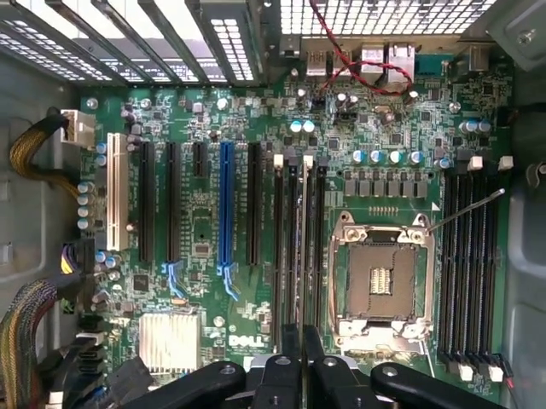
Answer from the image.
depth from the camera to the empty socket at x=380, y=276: 9.9 inches
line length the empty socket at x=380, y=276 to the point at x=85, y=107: 10.2 inches
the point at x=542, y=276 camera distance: 8.4 inches
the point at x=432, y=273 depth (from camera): 9.8 inches
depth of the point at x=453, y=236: 9.6 inches
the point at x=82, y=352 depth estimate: 9.6 inches
